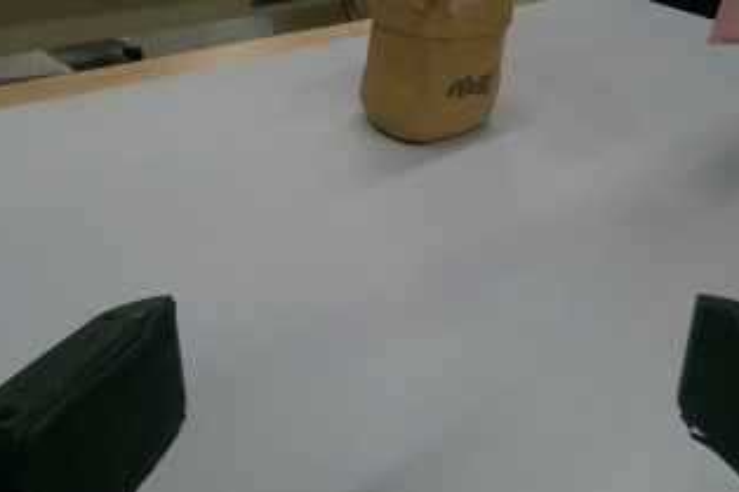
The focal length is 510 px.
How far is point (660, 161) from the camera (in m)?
0.30
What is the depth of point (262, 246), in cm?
22.9
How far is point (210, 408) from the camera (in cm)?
16.7
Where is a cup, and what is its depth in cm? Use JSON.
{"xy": [431, 83], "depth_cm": 27.8}
